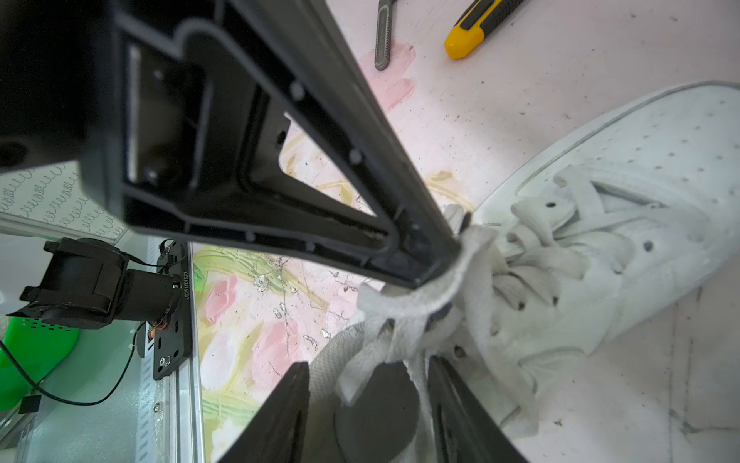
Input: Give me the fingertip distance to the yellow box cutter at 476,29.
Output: 0.280 m
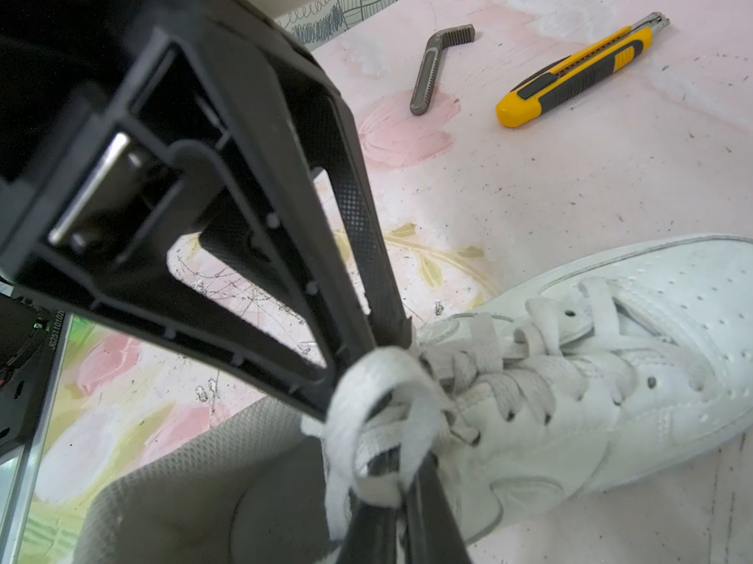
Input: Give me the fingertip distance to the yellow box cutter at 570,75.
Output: 0.307 m
